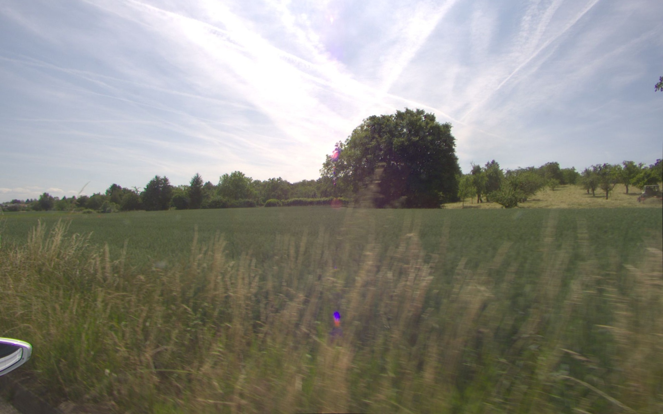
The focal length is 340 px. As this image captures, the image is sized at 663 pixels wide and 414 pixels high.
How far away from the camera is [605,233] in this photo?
264 inches

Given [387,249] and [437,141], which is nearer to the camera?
[387,249]

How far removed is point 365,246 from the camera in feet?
20.1

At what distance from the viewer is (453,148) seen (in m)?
42.1

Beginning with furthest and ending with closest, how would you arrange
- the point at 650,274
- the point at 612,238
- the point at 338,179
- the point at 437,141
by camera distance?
the point at 338,179, the point at 437,141, the point at 612,238, the point at 650,274

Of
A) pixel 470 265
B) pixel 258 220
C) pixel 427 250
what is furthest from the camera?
pixel 258 220

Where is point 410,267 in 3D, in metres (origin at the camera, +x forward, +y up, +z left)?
(4.23, -0.65, -0.98)

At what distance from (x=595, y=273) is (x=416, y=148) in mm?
38414

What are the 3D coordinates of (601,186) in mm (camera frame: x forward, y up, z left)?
(71637, 5492, -56941)

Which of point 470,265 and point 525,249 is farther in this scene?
point 525,249

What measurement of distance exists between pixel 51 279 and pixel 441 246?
5.08m

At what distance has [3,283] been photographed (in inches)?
152

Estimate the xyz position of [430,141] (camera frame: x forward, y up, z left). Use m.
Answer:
(41.04, 8.31, -11.93)

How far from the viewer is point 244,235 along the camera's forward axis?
9.01 metres

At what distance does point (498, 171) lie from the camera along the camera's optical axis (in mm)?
74078

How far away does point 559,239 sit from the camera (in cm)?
674

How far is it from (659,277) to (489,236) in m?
3.50

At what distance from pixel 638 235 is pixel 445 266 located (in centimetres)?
501

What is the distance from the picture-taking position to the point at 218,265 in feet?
14.6

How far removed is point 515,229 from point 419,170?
32.6m

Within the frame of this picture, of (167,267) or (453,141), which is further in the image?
(453,141)

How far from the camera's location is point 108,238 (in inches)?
337

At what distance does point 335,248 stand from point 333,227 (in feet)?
15.0
